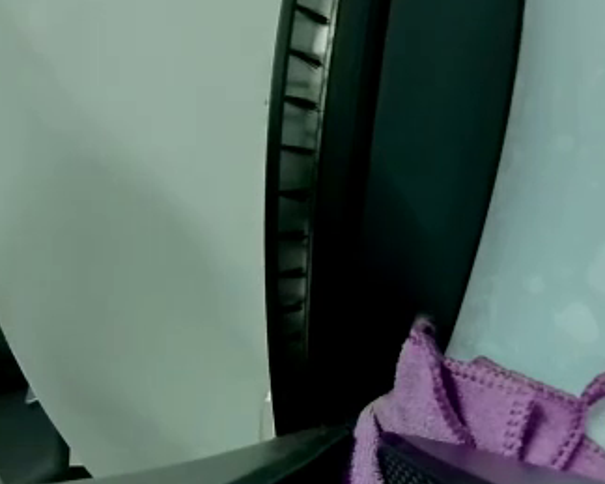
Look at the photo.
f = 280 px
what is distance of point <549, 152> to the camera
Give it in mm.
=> roughly 60 millimeters
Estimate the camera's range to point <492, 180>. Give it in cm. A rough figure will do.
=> roughly 10 centimeters
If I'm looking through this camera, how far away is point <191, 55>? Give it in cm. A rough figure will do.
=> roughly 18 centimeters
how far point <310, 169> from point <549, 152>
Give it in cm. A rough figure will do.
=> roughly 8 centimeters
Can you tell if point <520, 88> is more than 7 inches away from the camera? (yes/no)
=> no
